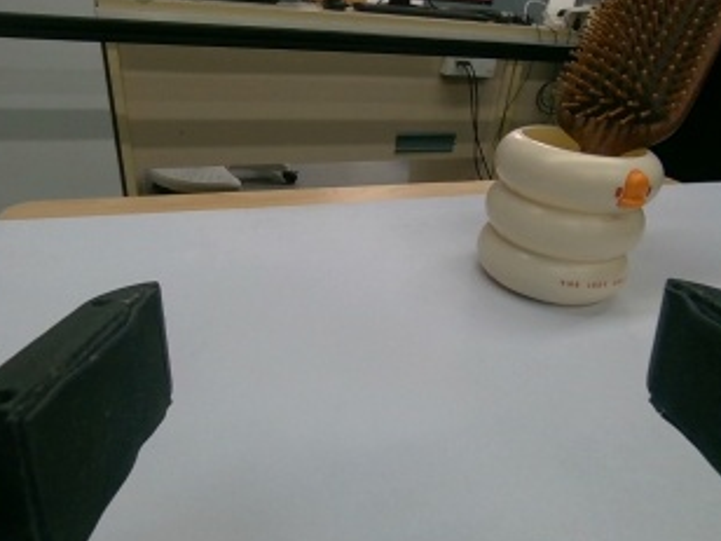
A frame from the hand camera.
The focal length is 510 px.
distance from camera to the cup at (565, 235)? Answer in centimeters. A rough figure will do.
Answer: It's 31 cm away.
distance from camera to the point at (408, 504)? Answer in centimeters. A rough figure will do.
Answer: It's 19 cm away.
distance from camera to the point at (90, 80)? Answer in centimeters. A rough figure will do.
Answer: It's 120 cm away.
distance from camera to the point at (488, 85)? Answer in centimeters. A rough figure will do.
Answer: It's 161 cm away.
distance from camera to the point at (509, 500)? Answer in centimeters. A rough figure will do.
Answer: It's 20 cm away.
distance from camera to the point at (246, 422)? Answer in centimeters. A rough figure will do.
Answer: It's 22 cm away.
